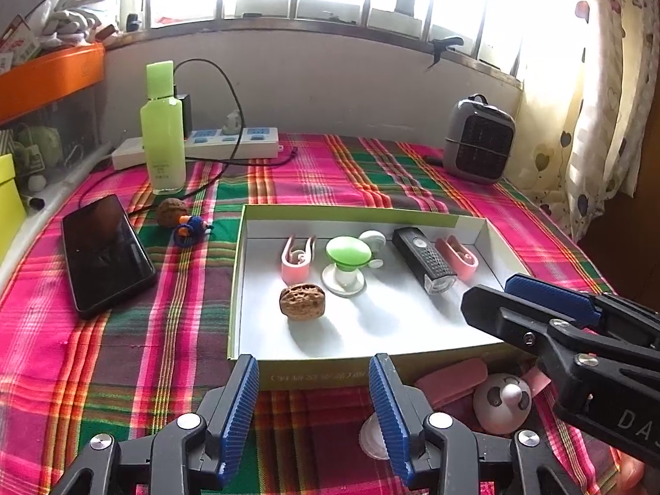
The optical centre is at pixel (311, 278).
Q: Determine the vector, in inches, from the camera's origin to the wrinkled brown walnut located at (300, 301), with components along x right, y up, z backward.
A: -0.3, -0.4, -7.5
